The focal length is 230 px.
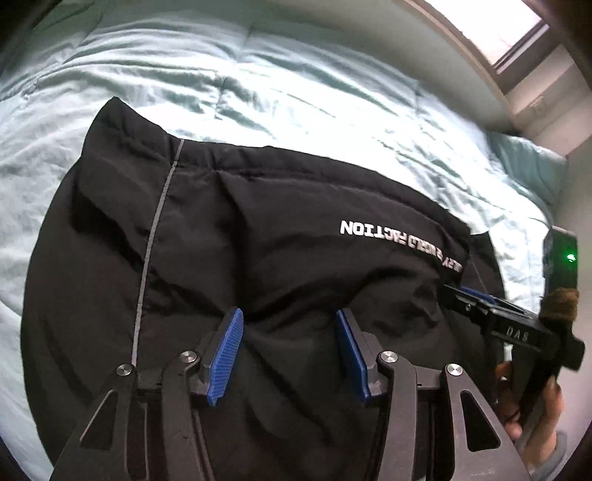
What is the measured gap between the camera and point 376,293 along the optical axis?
0.143m

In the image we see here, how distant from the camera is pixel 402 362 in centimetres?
7.1

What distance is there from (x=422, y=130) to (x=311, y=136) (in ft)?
0.907

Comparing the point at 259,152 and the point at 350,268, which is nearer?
the point at 350,268

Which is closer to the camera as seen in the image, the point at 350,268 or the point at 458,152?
the point at 350,268

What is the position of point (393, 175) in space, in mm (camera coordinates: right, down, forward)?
(143, -105, 284)

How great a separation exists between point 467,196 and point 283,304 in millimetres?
437

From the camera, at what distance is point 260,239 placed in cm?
13.7

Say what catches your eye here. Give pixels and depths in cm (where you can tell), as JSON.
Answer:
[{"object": "window", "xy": [518, 22]}, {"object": "pale blue quilt", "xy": [258, 73], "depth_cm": 24.8}, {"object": "large black jacket", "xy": [281, 266], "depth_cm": 13.5}, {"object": "blue pillow", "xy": [529, 166]}]

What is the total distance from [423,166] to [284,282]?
13.24 inches

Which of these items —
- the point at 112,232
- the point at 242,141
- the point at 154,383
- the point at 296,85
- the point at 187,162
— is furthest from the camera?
the point at 296,85

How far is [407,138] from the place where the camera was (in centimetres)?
32.6

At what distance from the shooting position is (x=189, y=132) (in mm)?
188

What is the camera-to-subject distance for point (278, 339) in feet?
0.418

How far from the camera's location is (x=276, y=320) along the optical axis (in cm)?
13.2

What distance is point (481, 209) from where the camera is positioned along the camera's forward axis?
1.143 ft

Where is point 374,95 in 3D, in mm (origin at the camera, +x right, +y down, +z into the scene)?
(147, -272, 315)
